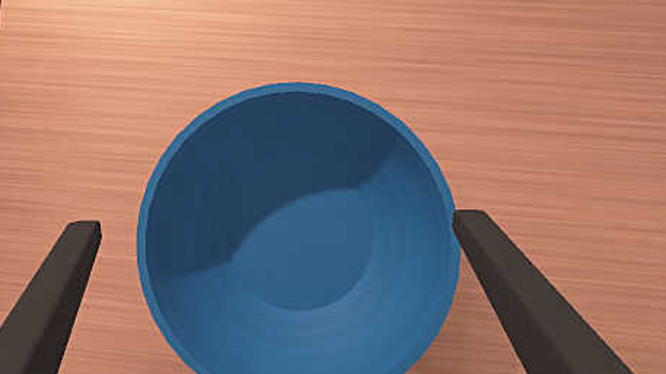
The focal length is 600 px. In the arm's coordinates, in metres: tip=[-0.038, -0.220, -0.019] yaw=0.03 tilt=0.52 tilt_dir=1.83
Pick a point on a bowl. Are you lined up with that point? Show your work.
Bowl: at (298, 240)
Spot straight below the gripper: (297, 211)
Gap right in the picture: about 0.000 m
Gap up in the picture: about -0.010 m
Picture right, in the arm's axes = (cos(yaw), sin(yaw)) = (cos(0.03), sin(0.03)) = (1.000, 0.030)
Picture up, in the arm's axes = (-sin(yaw), cos(yaw)) = (-0.030, 1.000)
Move = gap right * picture right + gap up * picture up = 0.000 * (1.000, 0.030) + (-0.010) * (-0.030, 1.000) = (0.000, -0.010) m
New position = tip + move = (-0.038, -0.220) + (0.000, -0.010) = (-0.038, -0.230) m
Distance to move = sqrt(0.000^2 + (-0.010)^2) = 0.010 m
Lined up (within 0.02 m)? 0.010 < 0.02, so yes
